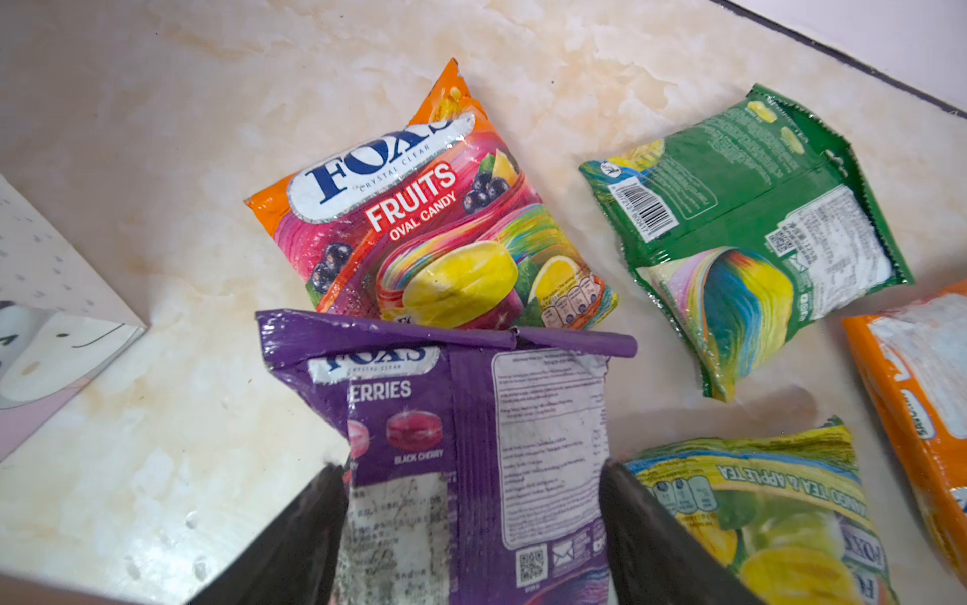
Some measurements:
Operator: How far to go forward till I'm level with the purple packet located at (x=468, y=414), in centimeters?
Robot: The axial distance from the jaws to the purple packet located at (x=468, y=414) is 1.5 centimeters.
